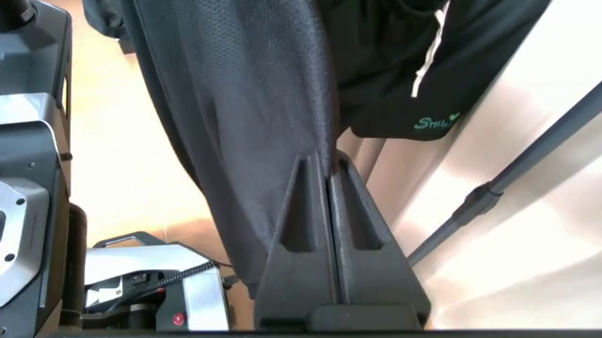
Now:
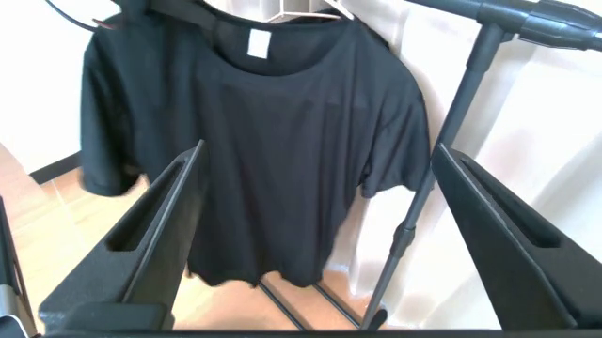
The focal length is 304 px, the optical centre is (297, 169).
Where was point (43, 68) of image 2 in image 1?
out of view
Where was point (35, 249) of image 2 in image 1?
[109, 109]
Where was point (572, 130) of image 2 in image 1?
out of view
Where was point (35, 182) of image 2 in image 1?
[122, 51]
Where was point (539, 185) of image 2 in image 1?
out of view
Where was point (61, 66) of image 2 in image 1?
out of view
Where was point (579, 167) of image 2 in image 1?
out of view
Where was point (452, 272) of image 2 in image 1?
[505, 272]
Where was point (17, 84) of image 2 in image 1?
out of view
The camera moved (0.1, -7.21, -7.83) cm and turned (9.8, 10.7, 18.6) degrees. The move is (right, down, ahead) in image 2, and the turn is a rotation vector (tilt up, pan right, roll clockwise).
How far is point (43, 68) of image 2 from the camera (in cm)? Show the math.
Same point in image 1: out of view, so can't triangulate
Depth by eye ≈ 145.8 cm
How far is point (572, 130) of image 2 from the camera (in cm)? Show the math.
Same point in image 1: out of view, so can't triangulate
Depth by eye ≈ 44.5 cm
